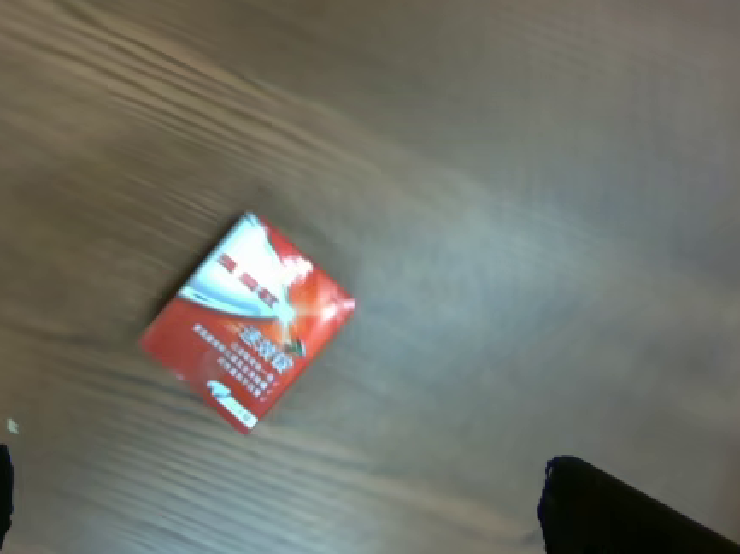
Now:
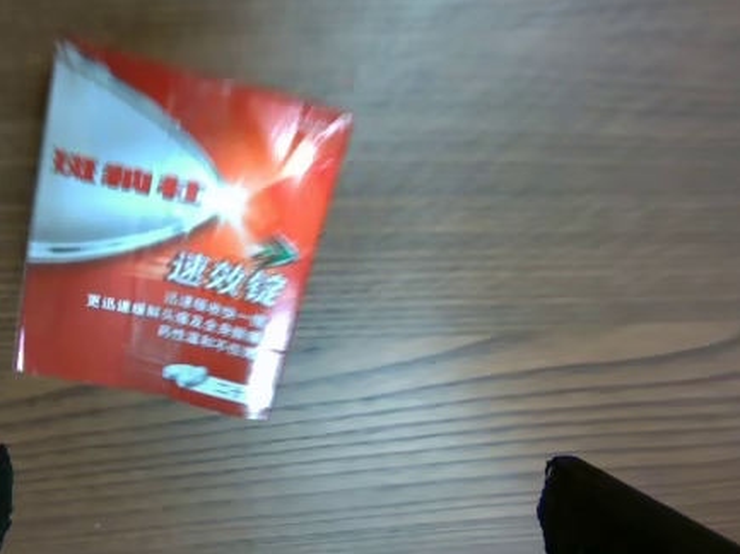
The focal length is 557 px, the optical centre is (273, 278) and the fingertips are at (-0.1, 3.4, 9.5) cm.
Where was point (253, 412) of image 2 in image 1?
[242, 427]
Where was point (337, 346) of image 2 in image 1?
[296, 426]
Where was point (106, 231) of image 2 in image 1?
[223, 298]
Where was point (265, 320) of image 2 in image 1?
[273, 379]
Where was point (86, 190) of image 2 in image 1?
[226, 275]
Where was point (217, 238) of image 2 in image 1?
[272, 327]
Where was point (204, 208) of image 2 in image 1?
[273, 310]
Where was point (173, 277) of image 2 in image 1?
[241, 336]
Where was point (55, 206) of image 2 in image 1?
[208, 275]
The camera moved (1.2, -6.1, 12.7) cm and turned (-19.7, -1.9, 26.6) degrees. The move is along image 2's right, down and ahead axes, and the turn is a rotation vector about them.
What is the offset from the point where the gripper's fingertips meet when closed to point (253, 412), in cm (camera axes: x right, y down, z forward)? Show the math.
Match in image 1: (242, 427)
Lens distortion: small
With the camera's turn undone = (242, 427) rotated by (19.7, 1.9, -26.6) degrees = (285, 233)
Disparity in y = 233 − 412 = -179 px
Pixels from centre = 233 − 278 = -45 px
Depth = (focal length × move down − pixels from centre × move ahead) / disparity = (557 × (-6.1) − (-45) × 12.7) / (-179) = (-3397.7 − (-571.5)) / (-179) = -2826.2 / (-179) = 15.8 cm
Right of the camera = (x − centre x) × depth / focal length = (253 − 273) × 15.8 / 557 = -0.6 cm
Down from the camera = (y − centre y) × depth / focal length = (412 − 278) × 15.8 / 557 = 3.8 cm
Offset = (right, down, depth) − fingertips = (-0.6, 3.8, 15.8) − (-0.1, 3.4, 9.5) = (-0.5, 0.4, 6.3) cm
Between the fingers? no
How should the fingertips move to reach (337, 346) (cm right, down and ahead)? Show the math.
Match in image 1: (296, 426)
Lens distortion: small
With the camera's turn undone = (296, 426) rotated by (19.7, 1.9, -26.6) degrees = (332, 208)
Disparity in y = 208 − 346 = -138 px
Pixels from centre = 208 − 278 = -70 px
Depth = (focal length × move down − pixels from centre × move ahead) / disparity = (557 × (-6.1) − (-70) × 12.7) / (-138) = (-3397.7 − (-889)) / (-138) = -2508.7 / (-138) = 18.2 cm
Right of the camera = (x − centre x) × depth / focal length = (337 − 273) × 18.2 / 557 = 2.1 cm
Down from the camera = (y − centre y) × depth / focal length = (346 − 278) × 18.2 / 557 = 2.2 cm
Offset = (right, down, depth) − fingertips = (2.1, 2.2, 18.2) − (-0.1, 3.4, 9.5) = (2.2, -1.2, 8.7) cm
Between the fingers? no
